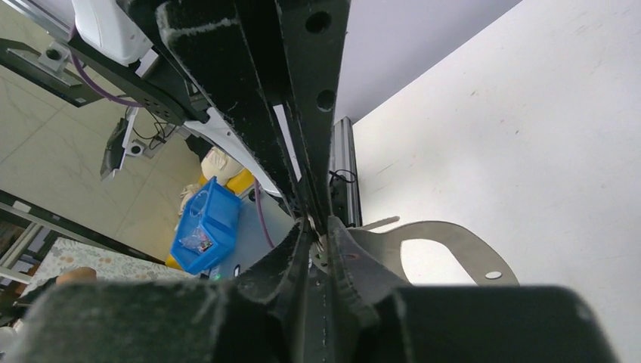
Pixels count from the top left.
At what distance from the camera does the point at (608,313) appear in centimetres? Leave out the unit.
28.0
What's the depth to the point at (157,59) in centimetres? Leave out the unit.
35.5
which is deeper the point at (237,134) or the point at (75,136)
point at (75,136)
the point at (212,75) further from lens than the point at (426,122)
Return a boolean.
False
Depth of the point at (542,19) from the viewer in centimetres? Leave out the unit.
53.1
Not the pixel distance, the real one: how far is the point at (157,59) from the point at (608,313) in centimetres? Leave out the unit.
50.1
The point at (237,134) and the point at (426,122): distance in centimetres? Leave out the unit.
53.3
